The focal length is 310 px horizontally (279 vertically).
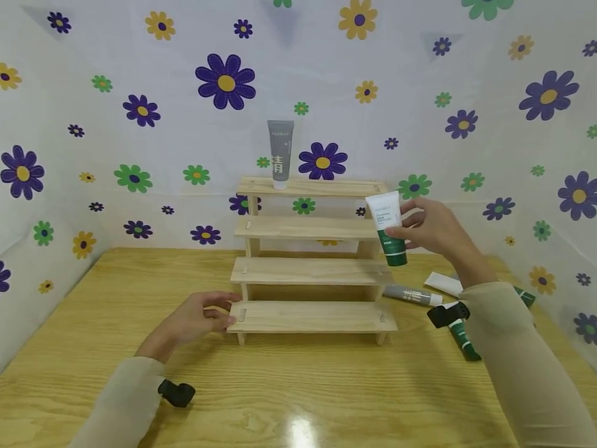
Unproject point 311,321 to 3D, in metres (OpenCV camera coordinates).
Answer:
(0.023, 0.189, 0.538)

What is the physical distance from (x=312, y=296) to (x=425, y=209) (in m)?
0.30

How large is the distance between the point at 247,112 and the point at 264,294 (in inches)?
15.40

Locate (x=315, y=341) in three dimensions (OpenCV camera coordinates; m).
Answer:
(0.031, 0.238, 0.556)

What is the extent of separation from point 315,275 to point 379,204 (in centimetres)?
18.5

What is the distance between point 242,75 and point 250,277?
1.262ft

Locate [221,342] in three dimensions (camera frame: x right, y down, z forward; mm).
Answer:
(-137, 235, 557)

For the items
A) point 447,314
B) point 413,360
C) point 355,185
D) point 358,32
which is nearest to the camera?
point 447,314

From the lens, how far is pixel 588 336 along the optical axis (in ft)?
1.71

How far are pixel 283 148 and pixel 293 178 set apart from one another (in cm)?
10.2

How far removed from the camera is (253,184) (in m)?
0.60

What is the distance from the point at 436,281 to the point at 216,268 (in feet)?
1.65

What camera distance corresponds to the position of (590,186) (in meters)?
0.50

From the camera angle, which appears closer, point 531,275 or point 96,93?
point 96,93

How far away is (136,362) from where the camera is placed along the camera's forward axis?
1.353 feet

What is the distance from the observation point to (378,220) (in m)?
0.49

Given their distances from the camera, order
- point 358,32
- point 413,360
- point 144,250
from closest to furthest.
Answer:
point 358,32 < point 413,360 < point 144,250

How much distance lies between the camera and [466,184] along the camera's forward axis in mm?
647

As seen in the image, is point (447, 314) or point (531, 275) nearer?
point (447, 314)

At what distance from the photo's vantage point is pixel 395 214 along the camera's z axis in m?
0.48

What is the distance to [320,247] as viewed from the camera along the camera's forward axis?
76.8 cm

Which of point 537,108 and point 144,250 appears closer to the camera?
point 537,108

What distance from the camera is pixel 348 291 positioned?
0.62 m
